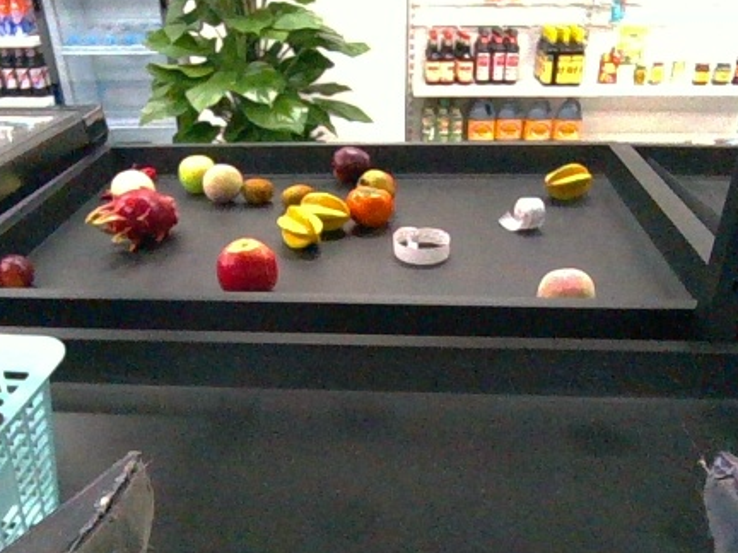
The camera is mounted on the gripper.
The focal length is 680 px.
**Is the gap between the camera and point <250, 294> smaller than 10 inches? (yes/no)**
no

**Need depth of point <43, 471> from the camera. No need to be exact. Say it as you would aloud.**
twenty-three inches

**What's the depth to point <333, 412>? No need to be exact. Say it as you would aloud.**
thirty-one inches

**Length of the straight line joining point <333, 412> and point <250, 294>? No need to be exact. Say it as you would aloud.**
nine inches

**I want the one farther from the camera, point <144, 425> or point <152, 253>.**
point <152, 253>

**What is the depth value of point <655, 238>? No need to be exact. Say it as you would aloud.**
forty-six inches

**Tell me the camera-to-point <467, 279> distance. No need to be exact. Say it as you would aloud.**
forty-three inches

